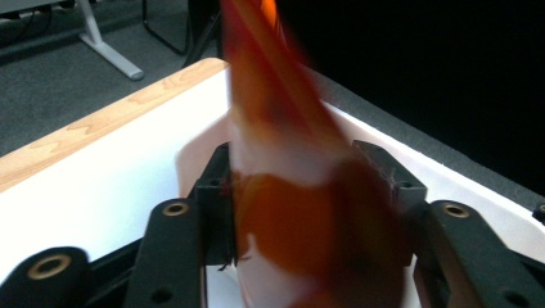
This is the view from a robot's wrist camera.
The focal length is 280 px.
<question>Of the two, the spot at <462, 109> and the spot at <334, 63>, which is closest to the camera? Reply in plain English.</question>
<answer>The spot at <462, 109>, I think.</answer>
<question>Tell me how far into the scene the spot at <121, 107> sits, measured from the camera. Reply in plain English.</question>
<answer>About 36.6 cm.</answer>
<question>Depth-wise, the spot at <118, 184> or the spot at <453, 225>: which comes first? Reply in plain English.</question>
<answer>Going with the spot at <453, 225>.</answer>
<question>Please tell me the depth of the spot at <61, 118> as seen from the camera. Reply in plain English.</question>
<answer>Roughly 113.3 cm from the viewpoint.</answer>
<question>please estimate depth for the spot at <486, 14>
Reply in plain English.</question>
<answer>About 83.1 cm from the camera.</answer>
<question>How much distance lies between the spot at <486, 14> and the spot at <453, 225>, point to point? Reply in plain English.</question>
<answer>106.6 cm</answer>
